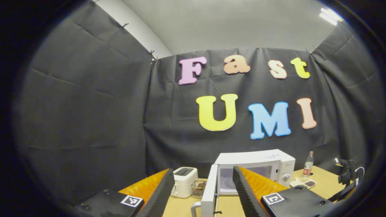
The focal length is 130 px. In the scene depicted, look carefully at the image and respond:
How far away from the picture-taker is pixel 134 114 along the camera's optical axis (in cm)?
103.2

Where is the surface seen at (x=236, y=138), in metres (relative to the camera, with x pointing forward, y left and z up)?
(0.902, -0.344, -0.270)

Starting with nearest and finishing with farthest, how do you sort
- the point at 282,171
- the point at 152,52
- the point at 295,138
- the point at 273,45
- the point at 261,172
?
1. the point at 282,171
2. the point at 261,172
3. the point at 295,138
4. the point at 152,52
5. the point at 273,45

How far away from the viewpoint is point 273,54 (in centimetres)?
103.2

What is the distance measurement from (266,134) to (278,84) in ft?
1.800

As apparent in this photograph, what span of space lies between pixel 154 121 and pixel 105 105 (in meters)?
0.494

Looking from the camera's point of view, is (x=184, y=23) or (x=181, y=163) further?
(x=184, y=23)

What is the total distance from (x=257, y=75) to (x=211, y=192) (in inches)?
44.24

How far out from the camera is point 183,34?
2.400 m

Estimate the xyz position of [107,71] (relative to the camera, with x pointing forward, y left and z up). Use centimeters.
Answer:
(79.5, 71.1, 35.4)

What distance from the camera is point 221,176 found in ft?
1.770

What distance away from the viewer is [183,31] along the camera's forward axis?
7.561ft

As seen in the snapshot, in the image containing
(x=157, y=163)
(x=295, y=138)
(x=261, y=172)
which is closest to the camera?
(x=261, y=172)

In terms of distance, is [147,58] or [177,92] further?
[147,58]

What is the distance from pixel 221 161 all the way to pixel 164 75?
3.635ft

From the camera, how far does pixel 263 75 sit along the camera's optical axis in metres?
0.991

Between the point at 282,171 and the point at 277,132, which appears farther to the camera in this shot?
the point at 277,132

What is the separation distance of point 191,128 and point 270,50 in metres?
1.319

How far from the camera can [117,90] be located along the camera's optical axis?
2.897ft

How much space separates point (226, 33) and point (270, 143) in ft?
8.415

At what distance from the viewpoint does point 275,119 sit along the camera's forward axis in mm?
851

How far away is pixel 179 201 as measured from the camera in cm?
51.5

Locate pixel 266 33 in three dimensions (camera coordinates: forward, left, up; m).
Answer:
(1.725, -1.467, 1.815)
